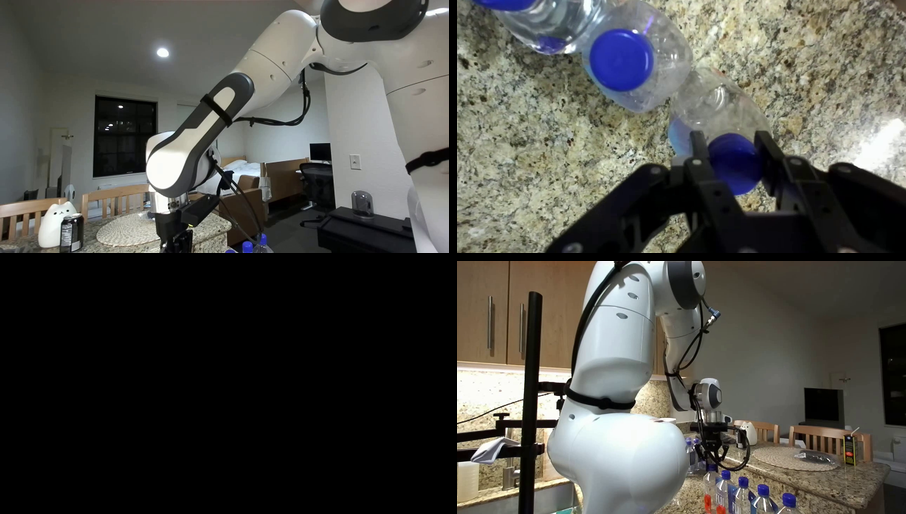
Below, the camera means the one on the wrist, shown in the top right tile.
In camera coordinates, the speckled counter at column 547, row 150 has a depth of 13.3 inches.
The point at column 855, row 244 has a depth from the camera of 2.8 inches.
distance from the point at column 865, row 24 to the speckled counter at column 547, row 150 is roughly 14.9 inches
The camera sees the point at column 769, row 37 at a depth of 11.8 inches.
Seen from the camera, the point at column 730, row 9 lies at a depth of 11.6 inches.
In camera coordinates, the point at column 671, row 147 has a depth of 13.2 inches.
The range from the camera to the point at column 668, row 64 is 6.6 inches.
